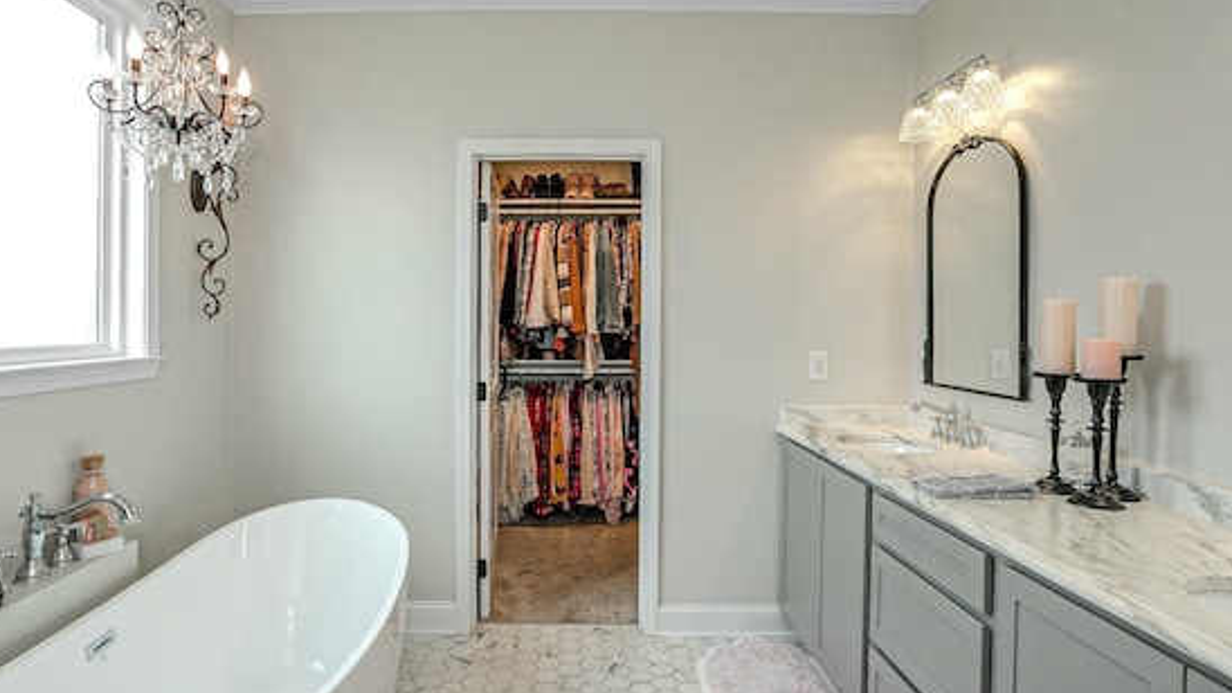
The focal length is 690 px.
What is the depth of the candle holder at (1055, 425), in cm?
179.1
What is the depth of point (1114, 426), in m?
1.683
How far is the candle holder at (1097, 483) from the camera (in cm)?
165.9
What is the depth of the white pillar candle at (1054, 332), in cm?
178.9
